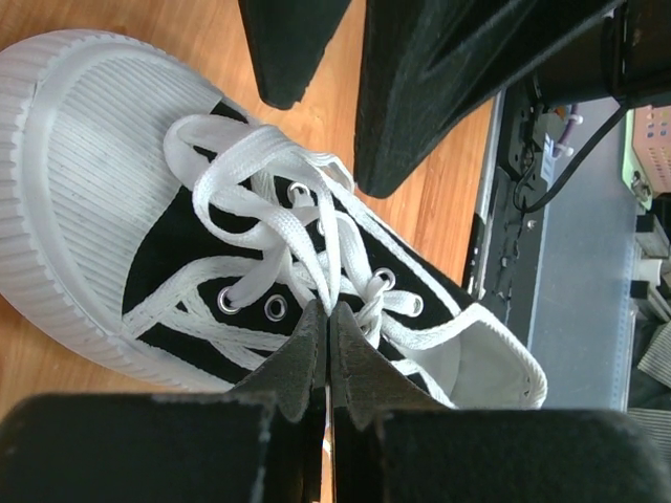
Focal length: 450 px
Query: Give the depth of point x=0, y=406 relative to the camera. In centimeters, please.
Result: 13.4 cm
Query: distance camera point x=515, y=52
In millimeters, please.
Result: 109 mm
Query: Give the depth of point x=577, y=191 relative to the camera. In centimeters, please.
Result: 51.3 cm
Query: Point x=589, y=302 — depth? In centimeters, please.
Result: 55.8 cm
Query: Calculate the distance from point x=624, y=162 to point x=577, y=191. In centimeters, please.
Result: 21.3 cm
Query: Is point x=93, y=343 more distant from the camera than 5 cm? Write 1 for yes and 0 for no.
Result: 1
